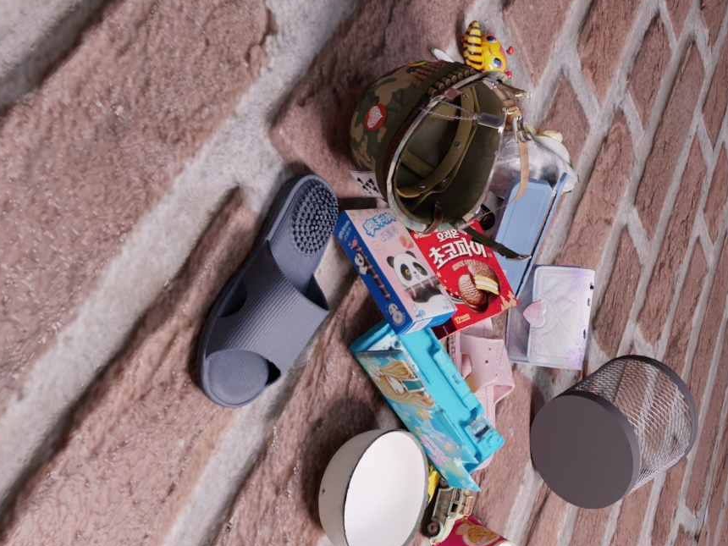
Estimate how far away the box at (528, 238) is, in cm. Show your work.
Opposite edges: (562, 174), (515, 295)
Physical span ≈ 18.4 cm
Span in the image = √((562 − 515)² + (295 − 174)²) = 130 px
Focal length ≈ 780 px
Depth = focal length × physical span / span in the image = 780 × 18.4 / 130 = 110.4 cm
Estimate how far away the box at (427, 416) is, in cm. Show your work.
Opposite edges: (366, 332), (479, 490)
Physical span ≈ 22.8 cm
Span in the image = √((479 − 366)² + (490 − 332)²) = 194 px
Depth = focal length × physical span / span in the image = 780 × 22.8 / 194 = 91.7 cm
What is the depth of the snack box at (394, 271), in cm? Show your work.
Opposite edges: (357, 209), (429, 327)
Physical span ≈ 15.8 cm
Span in the image = √((429 − 357)² + (327 − 209)²) = 138 px
Depth = focal length × physical span / span in the image = 780 × 15.8 / 138 = 89.3 cm
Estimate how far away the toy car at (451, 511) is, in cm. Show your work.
Opposite edges: (451, 487), (435, 544)
Physical span ≈ 8.1 cm
Span in the image = √((451 − 435)² + (544 − 487)²) = 59 px
Depth = focal length × physical span / span in the image = 780 × 8.1 / 59 = 107.1 cm
